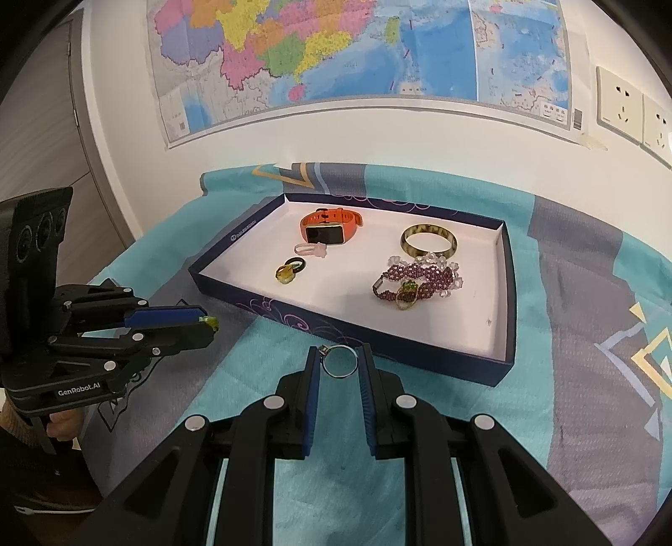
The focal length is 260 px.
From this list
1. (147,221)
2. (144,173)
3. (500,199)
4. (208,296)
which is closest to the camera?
(208,296)

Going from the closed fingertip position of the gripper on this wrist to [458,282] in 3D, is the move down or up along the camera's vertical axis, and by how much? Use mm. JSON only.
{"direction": "up", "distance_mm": 43}

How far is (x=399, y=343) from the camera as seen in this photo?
15.6cm

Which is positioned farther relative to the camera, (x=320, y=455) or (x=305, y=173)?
(x=305, y=173)

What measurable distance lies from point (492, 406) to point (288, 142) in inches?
18.85

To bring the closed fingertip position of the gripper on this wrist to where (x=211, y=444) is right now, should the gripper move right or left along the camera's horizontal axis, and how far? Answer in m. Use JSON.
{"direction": "left", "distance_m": 0.040}

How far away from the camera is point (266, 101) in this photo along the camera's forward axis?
1.178 ft

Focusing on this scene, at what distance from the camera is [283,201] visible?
352mm

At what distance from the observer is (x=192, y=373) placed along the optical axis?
0.18 meters

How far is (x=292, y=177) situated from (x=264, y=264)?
0.765 feet

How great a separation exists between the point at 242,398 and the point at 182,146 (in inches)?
27.47

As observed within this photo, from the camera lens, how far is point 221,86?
364mm

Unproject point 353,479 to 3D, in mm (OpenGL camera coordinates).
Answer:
(9, -109, -120)

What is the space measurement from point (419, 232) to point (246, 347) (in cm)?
22.3

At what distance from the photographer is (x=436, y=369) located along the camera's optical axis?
15.8 cm

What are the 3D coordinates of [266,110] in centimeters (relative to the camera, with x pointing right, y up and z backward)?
(-12.9, 33.0, -37.4)

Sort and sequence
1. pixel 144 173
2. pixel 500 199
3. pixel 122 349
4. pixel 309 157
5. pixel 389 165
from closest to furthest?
pixel 122 349 < pixel 500 199 < pixel 389 165 < pixel 309 157 < pixel 144 173

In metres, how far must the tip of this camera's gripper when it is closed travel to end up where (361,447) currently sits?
0.06

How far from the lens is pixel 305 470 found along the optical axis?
0.414ft

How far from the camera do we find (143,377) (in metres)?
0.18

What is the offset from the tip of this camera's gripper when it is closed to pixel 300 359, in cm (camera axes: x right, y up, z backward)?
(-2.8, -1.5, -5.8)

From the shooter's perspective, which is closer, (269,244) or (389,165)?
(269,244)

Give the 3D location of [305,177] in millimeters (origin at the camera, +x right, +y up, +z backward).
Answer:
(-54, 198, -416)

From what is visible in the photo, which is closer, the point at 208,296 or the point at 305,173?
the point at 208,296

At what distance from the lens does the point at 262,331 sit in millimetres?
211

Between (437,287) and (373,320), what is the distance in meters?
0.06

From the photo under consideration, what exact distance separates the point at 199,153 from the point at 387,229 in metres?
0.55
